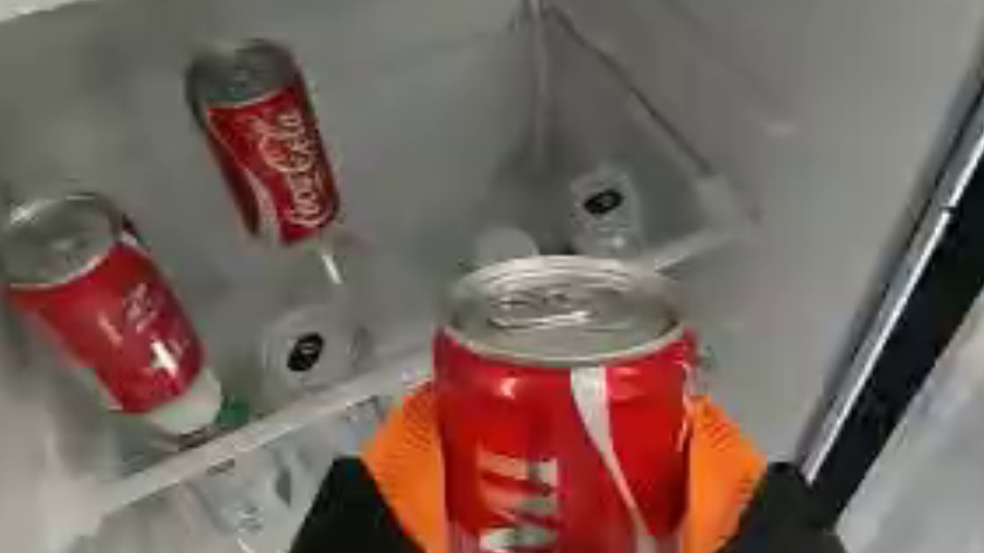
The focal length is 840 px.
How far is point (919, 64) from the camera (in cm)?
34.1
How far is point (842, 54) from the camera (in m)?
0.38
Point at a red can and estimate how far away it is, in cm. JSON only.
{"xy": [243, 89], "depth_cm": 41.3}
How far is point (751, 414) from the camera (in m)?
0.60
